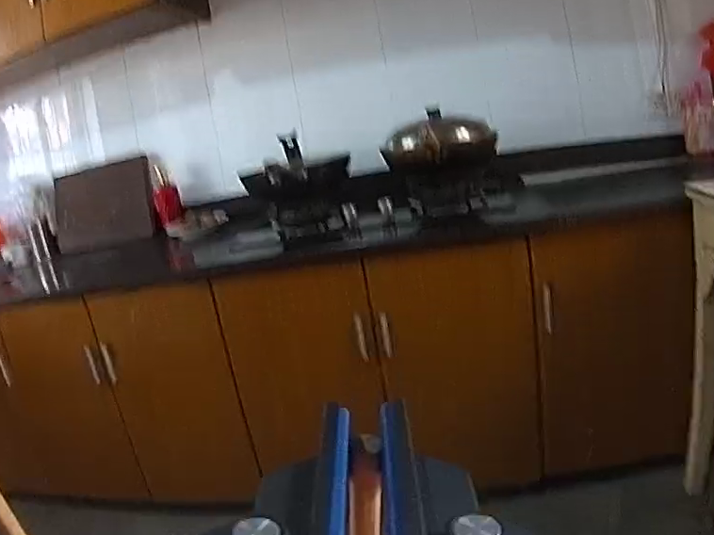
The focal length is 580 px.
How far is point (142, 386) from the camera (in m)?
1.440
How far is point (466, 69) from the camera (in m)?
1.663
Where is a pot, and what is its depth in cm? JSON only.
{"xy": [442, 137], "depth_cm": 138.1}
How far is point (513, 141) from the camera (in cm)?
170.3
